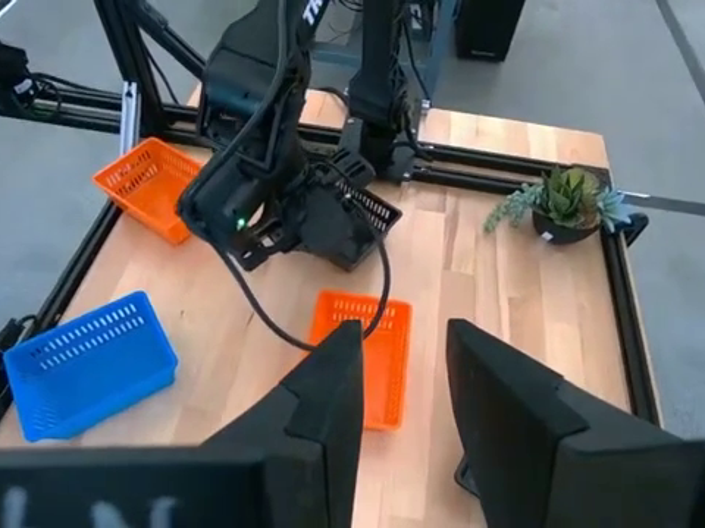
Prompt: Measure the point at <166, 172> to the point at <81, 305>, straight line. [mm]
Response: 239

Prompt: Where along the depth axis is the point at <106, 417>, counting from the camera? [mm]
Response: 529

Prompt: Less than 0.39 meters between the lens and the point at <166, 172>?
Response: no

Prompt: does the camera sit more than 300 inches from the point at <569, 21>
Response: no

